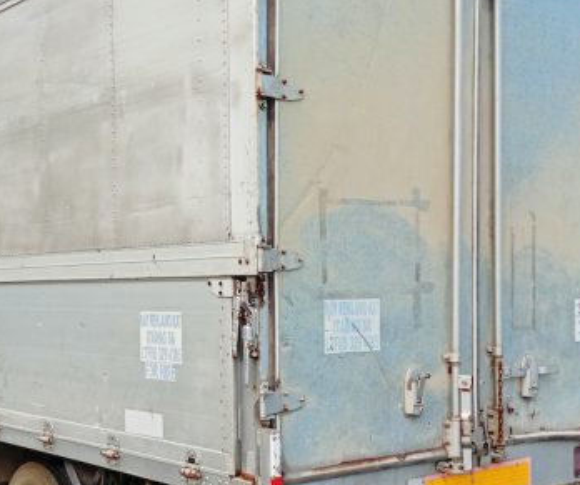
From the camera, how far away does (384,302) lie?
407 centimetres

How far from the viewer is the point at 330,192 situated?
3.91m

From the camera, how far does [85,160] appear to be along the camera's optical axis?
14.9 feet

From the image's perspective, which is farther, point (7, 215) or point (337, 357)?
point (7, 215)

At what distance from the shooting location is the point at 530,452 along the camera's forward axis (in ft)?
15.1

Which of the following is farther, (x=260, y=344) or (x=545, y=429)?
(x=545, y=429)

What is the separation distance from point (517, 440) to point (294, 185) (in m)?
1.69

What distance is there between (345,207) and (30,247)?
1835 millimetres

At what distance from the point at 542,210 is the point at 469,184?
0.57 m

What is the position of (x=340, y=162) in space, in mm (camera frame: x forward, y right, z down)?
(3956, 202, -321)

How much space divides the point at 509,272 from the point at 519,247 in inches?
5.7

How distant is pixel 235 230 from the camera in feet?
12.2

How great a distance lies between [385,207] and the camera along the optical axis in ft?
13.4

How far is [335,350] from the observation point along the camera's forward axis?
388cm

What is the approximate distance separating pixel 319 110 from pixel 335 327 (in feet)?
2.83

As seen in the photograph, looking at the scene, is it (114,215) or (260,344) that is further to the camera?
(114,215)

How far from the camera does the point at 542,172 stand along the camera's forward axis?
4798mm

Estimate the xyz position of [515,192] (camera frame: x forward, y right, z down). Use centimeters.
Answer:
(465, 105, -23)

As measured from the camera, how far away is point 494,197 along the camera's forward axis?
14.7 ft

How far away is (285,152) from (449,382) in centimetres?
129

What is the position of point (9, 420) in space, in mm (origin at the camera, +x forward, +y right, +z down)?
(5026, -1495, 950)
